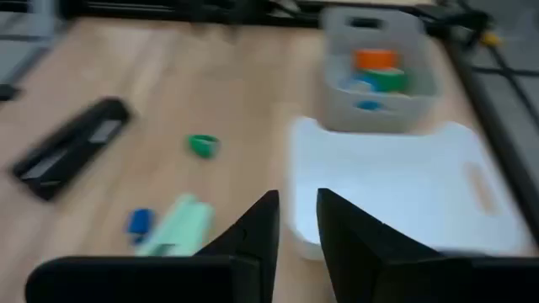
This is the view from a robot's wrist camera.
Which way should the camera pan to bring the black stapler to the centre of the view, left or right?
1: right
2: left
2
Which way does the black stapler travel if it's shoved outward, away from the photo's middle, right or left?
1: right
2: left
2
